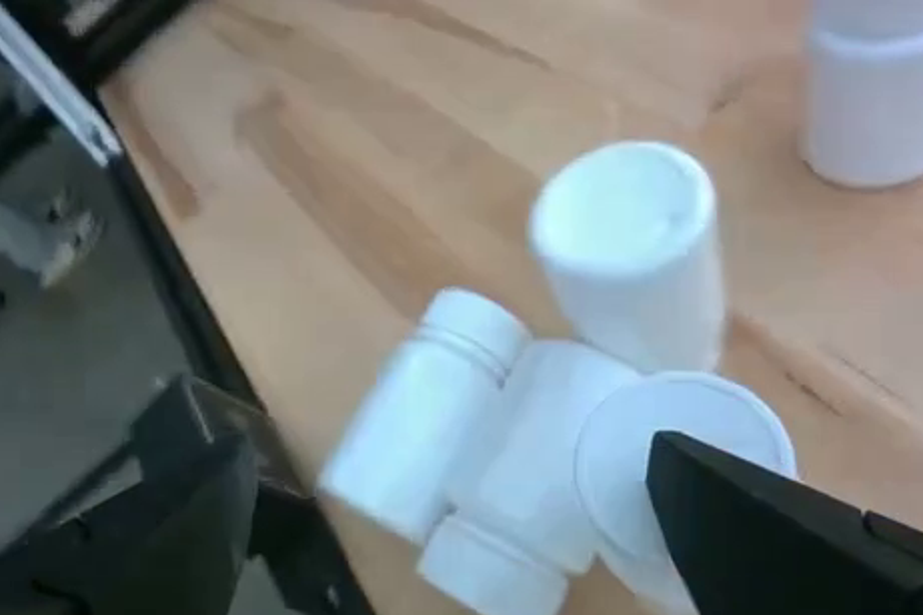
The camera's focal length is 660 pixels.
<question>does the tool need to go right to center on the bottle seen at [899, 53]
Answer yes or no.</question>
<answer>Yes</answer>
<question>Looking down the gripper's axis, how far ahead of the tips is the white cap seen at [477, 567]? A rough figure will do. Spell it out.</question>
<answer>Four centimetres</answer>
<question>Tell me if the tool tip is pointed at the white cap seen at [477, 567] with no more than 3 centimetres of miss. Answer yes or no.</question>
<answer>No</answer>
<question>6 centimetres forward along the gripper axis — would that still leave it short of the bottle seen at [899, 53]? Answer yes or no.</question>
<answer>Yes</answer>
